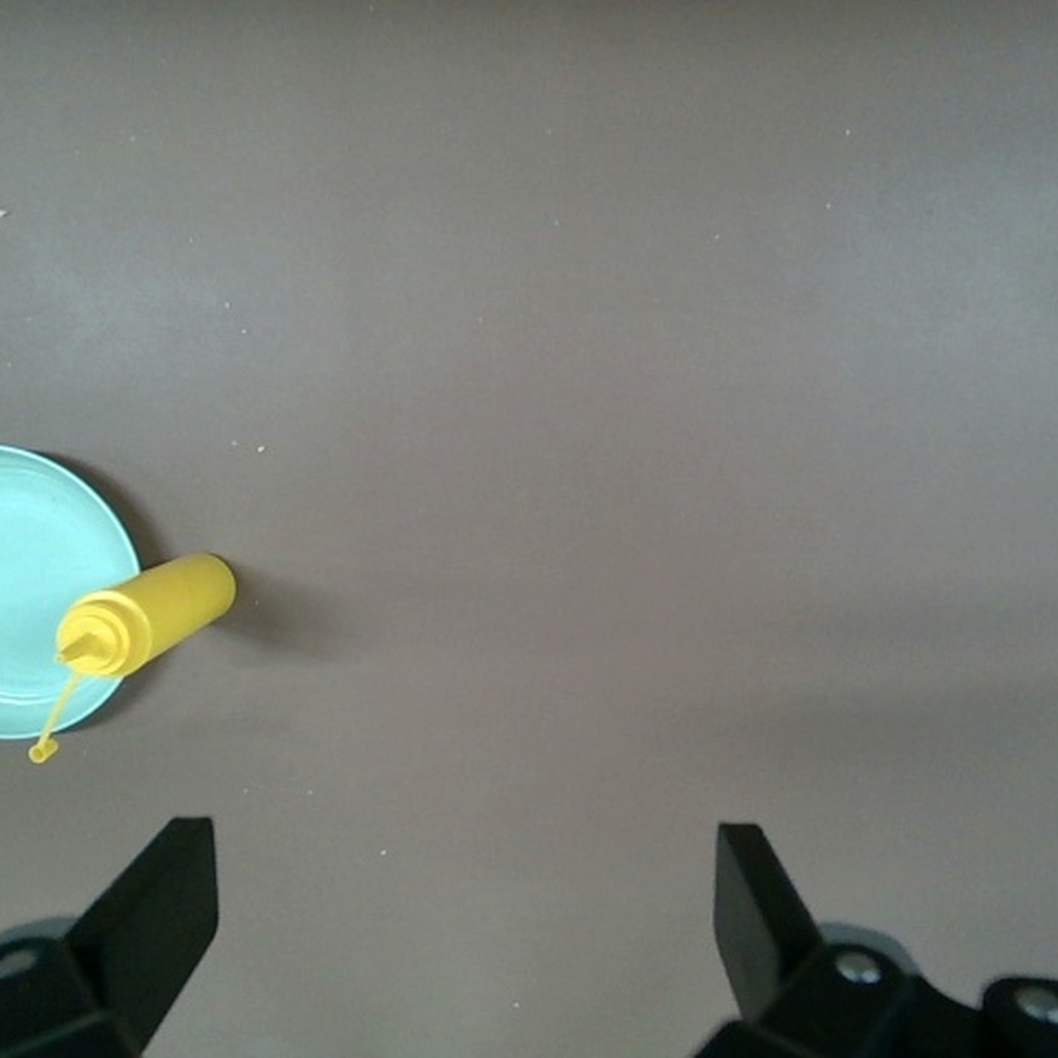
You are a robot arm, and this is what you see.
(1) Using a camera-centered coordinate system with x right, y down, z forward, where is the bottle, in millimetres?
Solution: -209, 48, 433
